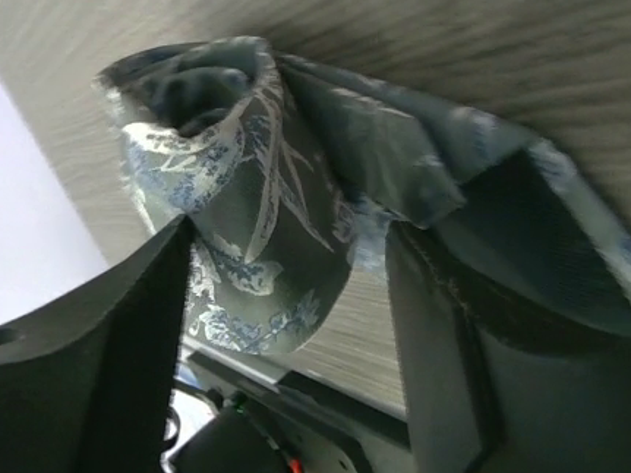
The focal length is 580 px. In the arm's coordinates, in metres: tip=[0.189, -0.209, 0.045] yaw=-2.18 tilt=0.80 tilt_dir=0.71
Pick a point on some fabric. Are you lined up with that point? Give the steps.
Fabric: at (289, 155)
Spot straight below the gripper: (295, 228)
Offset right in the picture ~ -0.008 m
Offset up in the picture ~ 0.016 m
Picture right, in the arm's axes = (cos(yaw), sin(yaw)) = (cos(-2.18), sin(-2.18)) = (-0.572, -0.820)
Picture up, in the arm's axes = (-sin(yaw), cos(yaw)) = (0.820, -0.572)
Move = offset right * picture right + offset up * picture up = -0.008 * (-0.572, -0.820) + 0.016 * (0.820, -0.572) = (0.018, -0.003) m
New position = tip + move = (0.189, -0.209) + (0.018, -0.003) = (0.207, -0.212) m
Length of the move = sqrt(0.018**2 + (-0.003)**2) = 0.018 m
Lined up (within 0.02 m)? 0.018 < 0.02, so yes
